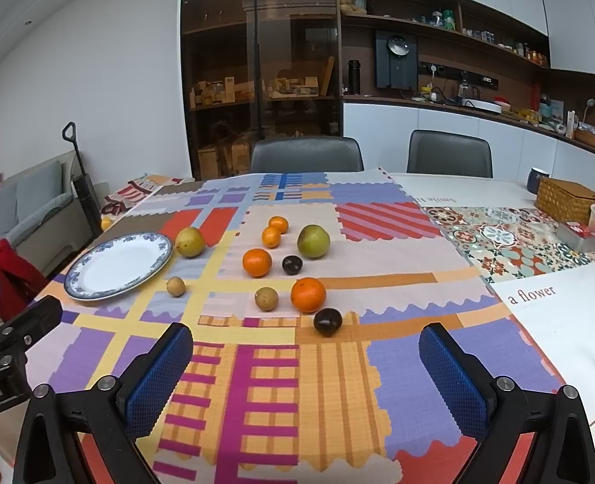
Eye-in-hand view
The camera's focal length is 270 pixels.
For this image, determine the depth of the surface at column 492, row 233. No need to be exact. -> 45 cm
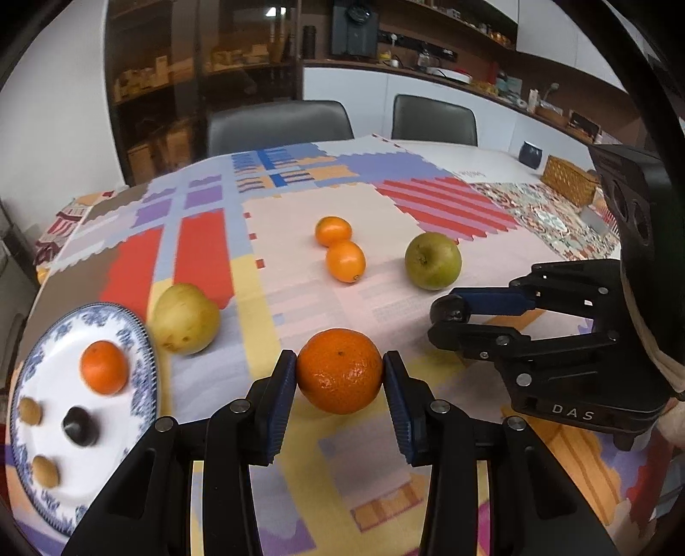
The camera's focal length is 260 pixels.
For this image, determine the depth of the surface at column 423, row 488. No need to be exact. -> 11 cm
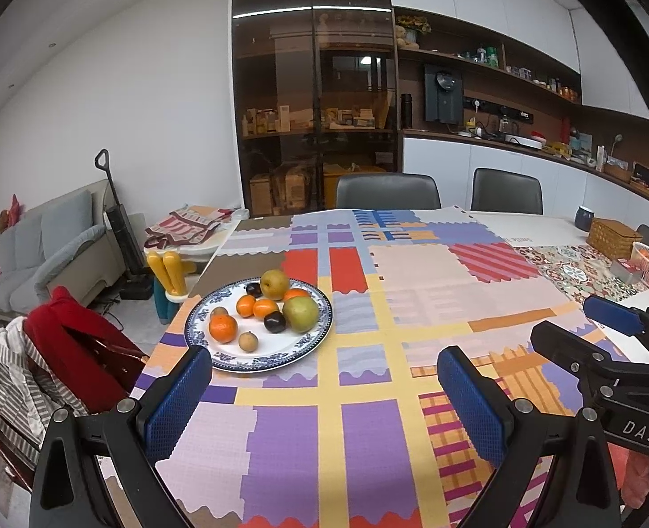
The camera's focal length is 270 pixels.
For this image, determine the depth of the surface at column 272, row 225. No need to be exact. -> 75 cm
